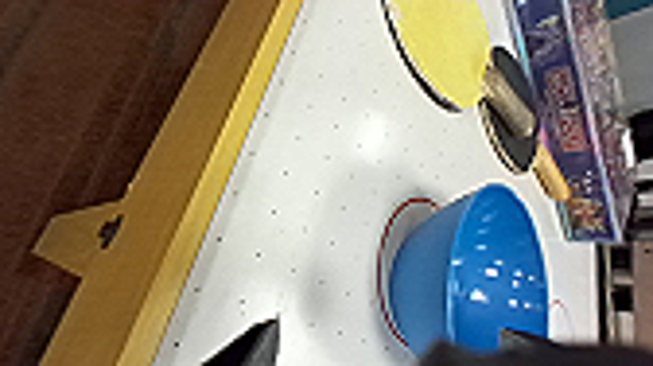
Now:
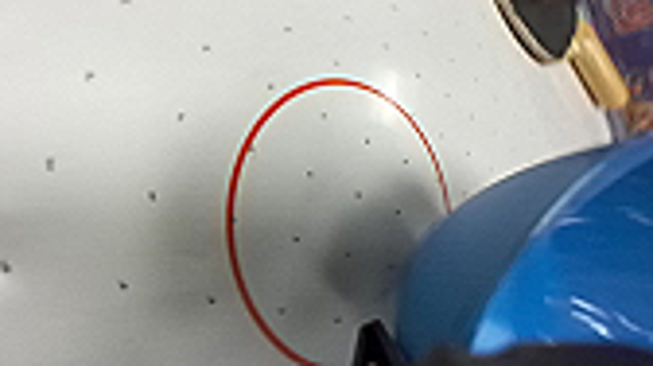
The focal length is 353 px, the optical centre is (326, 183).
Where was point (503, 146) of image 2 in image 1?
hidden
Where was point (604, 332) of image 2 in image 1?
hidden
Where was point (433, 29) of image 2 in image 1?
[460, 164]
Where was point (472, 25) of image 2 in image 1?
[478, 158]
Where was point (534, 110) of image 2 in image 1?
hidden
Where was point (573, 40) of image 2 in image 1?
[535, 159]
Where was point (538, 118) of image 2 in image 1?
hidden
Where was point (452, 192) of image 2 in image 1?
hidden
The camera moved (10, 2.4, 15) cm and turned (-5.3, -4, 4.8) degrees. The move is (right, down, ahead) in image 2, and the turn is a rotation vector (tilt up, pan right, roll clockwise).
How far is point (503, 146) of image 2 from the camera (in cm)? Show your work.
In image 1: hidden, so can't triangulate
Depth by eye ≈ 23.9 cm
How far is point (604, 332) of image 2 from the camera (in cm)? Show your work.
In image 1: hidden, so can't triangulate
Depth by eye ≈ 17.0 cm
